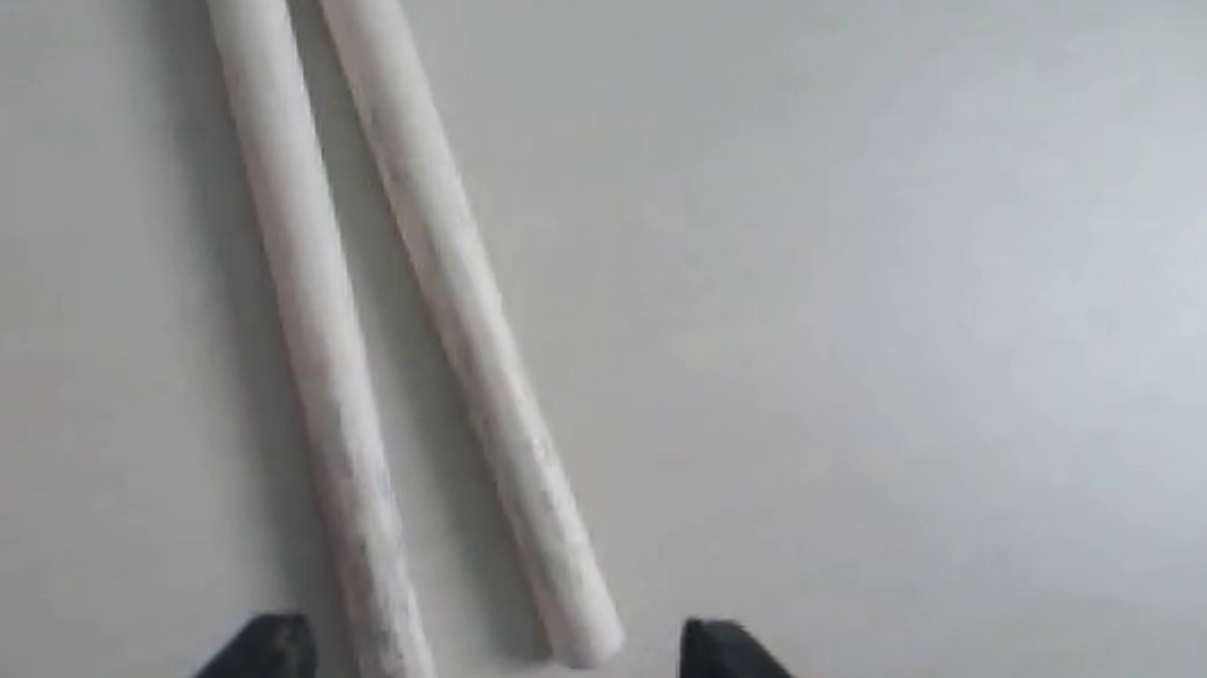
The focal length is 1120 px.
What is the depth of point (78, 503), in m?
0.20
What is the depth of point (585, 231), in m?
0.23
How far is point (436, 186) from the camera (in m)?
0.22
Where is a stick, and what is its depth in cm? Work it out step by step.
Pixel: (245, 3)
Edges: (289, 353), (361, 337)
Span in pixels = √((361 - 289)² + (353 - 337)²) = 74 px
Physical span ≈ 1.4 cm
Distance from the camera = focal length × physical span / span in pixels = 1120 × 1.4 / 74 = 21.2 cm
